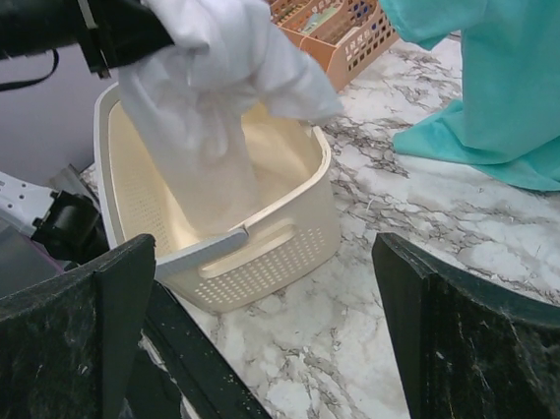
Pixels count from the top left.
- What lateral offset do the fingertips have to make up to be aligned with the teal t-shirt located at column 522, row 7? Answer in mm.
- 254 millimetres right
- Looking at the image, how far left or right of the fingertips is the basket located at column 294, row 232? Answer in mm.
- 24 millimetres right
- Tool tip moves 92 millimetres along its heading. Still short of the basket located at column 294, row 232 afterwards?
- Yes
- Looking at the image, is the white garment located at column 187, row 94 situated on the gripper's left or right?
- Left
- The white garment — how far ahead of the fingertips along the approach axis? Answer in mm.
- Approx. 222 millimetres
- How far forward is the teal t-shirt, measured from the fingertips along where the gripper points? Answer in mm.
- Approx. 305 millimetres
